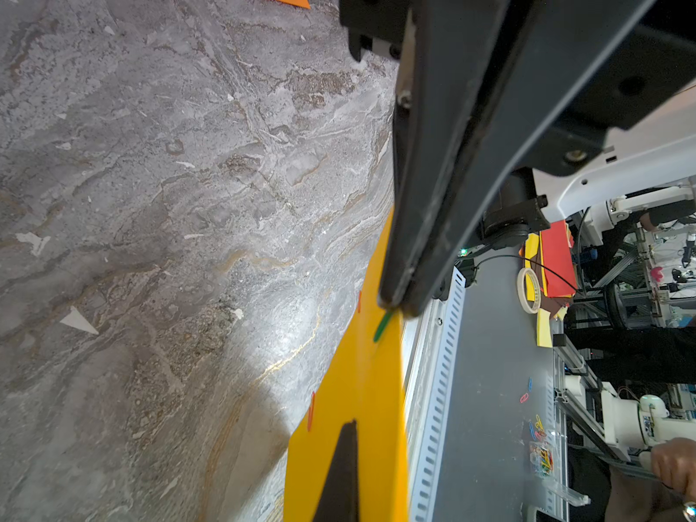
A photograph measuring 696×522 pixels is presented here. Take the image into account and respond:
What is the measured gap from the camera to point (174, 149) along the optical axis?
231 millimetres

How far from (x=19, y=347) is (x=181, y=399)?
8.6 cm

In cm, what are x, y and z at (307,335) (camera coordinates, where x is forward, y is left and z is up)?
(26.8, 3.7, -6.4)

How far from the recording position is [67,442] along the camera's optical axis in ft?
0.535

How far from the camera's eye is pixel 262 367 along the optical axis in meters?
0.237

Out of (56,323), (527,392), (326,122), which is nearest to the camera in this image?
(56,323)

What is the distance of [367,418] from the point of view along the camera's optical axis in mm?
79

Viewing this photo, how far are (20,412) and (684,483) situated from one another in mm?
944

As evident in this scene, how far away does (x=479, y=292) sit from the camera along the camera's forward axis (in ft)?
1.598

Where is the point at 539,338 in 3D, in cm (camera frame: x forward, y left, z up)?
(60.6, -40.8, -15.6)

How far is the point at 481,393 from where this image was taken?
0.430 m

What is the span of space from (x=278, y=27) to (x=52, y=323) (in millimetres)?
325

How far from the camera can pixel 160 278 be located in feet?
0.679

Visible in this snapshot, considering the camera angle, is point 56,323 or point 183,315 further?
point 183,315

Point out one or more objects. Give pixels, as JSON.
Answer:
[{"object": "green paperclip", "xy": [383, 326]}, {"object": "yellow document", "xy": [363, 398]}]

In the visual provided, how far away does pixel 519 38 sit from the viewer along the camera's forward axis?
5.2 cm

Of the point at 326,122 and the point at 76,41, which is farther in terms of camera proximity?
the point at 326,122

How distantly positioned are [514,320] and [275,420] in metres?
0.496
